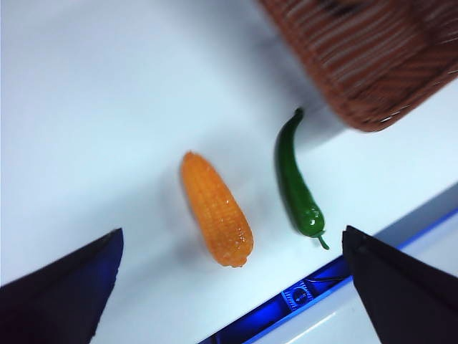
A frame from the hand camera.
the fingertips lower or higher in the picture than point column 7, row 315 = higher
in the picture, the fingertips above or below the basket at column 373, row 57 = below
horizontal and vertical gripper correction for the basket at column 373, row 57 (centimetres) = right: 17.0 / up: 6.3
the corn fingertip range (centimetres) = 19.2
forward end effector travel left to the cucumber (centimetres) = 22.1
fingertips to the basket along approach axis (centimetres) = 30.9
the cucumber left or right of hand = right
